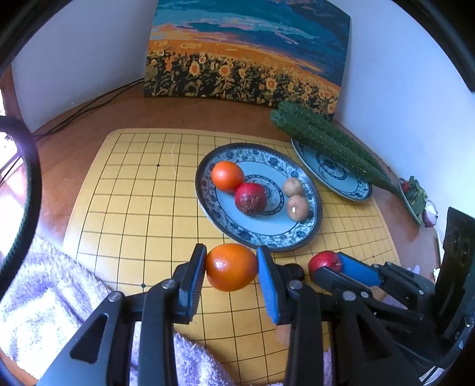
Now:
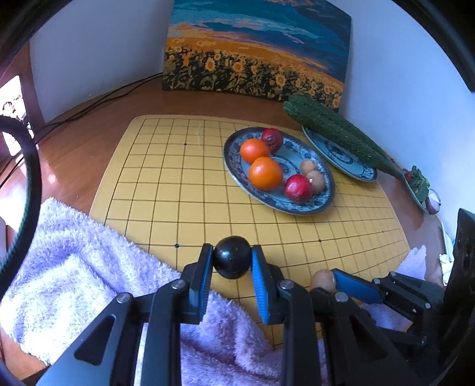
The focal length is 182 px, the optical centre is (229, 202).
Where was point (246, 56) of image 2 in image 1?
[234, 58]
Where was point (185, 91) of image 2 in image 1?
[168, 98]
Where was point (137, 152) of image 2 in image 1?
[108, 175]
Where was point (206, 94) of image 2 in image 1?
[190, 101]
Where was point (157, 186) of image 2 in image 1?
[125, 217]
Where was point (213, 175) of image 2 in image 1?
[185, 204]
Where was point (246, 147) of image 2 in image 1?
[218, 172]
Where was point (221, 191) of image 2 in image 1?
[191, 224]
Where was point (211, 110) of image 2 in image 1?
[192, 121]
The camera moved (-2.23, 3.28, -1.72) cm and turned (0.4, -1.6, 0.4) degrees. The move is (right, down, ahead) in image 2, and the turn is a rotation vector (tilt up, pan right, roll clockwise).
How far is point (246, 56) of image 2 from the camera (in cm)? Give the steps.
In image 1: (234, 58)
Lens distortion: too large to triangulate
Estimated depth: about 31.1 cm
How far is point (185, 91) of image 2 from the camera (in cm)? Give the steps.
In image 1: (168, 98)
Lens distortion: too large to triangulate
Estimated depth: about 33.4 cm
